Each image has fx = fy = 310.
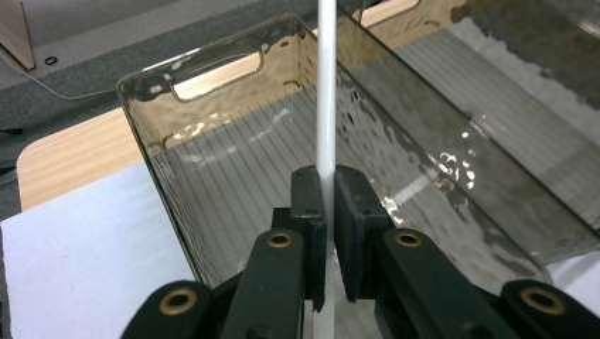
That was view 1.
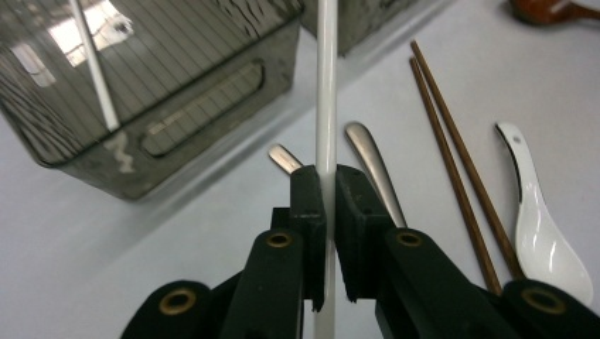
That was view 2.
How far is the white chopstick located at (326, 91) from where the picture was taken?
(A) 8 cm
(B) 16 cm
(A) 8 cm
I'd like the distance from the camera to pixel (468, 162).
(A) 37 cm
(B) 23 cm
(B) 23 cm
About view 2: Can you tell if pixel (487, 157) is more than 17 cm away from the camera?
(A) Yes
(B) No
(A) Yes
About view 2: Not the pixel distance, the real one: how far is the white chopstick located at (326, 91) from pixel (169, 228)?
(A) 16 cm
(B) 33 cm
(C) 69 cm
(A) 16 cm
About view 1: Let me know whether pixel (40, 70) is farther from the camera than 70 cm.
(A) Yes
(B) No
(A) Yes
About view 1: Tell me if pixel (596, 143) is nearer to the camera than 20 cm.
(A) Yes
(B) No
(B) No
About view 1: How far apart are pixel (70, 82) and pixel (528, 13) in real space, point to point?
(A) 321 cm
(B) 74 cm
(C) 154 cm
(C) 154 cm
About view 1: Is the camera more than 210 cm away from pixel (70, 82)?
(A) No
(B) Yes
(A) No
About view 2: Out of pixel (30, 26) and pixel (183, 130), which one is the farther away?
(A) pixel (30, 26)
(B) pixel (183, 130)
(A) pixel (30, 26)
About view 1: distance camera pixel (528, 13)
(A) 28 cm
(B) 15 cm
(A) 28 cm
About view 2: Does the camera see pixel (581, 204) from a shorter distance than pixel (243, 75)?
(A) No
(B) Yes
(A) No
